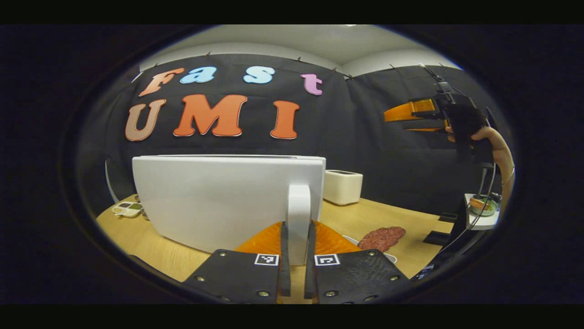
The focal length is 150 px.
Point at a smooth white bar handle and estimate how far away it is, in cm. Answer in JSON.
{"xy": [299, 219], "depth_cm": 12.1}
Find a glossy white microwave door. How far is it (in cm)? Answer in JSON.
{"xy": [228, 196], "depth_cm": 14.0}
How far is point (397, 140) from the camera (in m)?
0.771
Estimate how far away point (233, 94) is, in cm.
67.6
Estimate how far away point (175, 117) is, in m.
0.565
